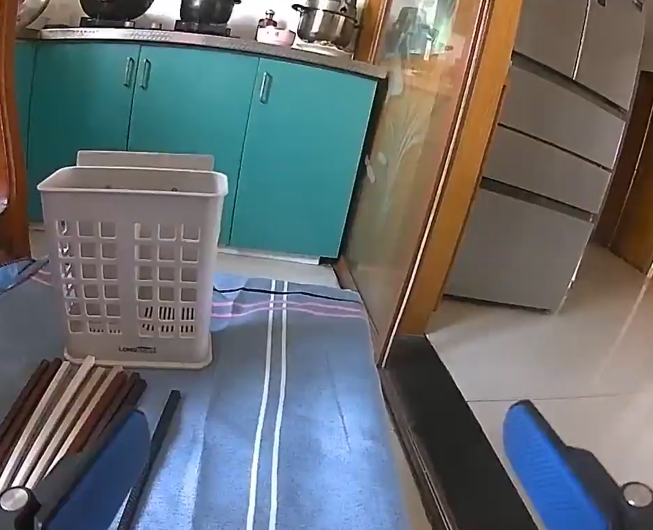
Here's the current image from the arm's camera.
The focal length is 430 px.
In terms of depth, which comes first from the camera: the surface at <256, 284> or the blue striped cloth at pixel <266, 460>? Reply in plain English.
The blue striped cloth at pixel <266, 460>, by the look of it.
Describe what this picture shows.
A gripper is over a blue striped cloth with a pale plastic basket and a row of chopsticks on it, with teal kitchen cabinets and a grey fridge behind.
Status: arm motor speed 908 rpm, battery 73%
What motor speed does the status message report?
The arm motor speed is reported as 908 rpm.
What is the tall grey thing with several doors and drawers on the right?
A refrigerator
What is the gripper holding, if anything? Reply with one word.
Nothing
